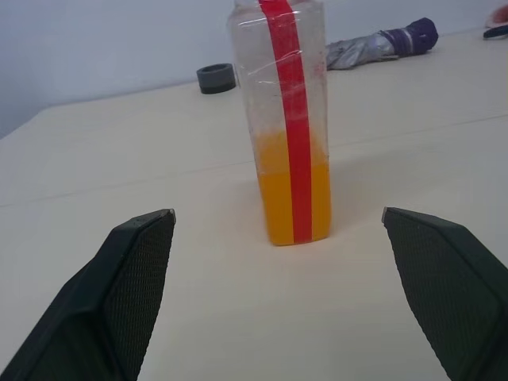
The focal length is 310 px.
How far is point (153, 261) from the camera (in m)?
0.08
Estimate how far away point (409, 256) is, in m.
0.09
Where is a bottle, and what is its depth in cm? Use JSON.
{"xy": [278, 35], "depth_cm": 14.5}
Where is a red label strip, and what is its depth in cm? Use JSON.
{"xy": [278, 11], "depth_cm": 14.2}
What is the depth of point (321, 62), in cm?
15.4
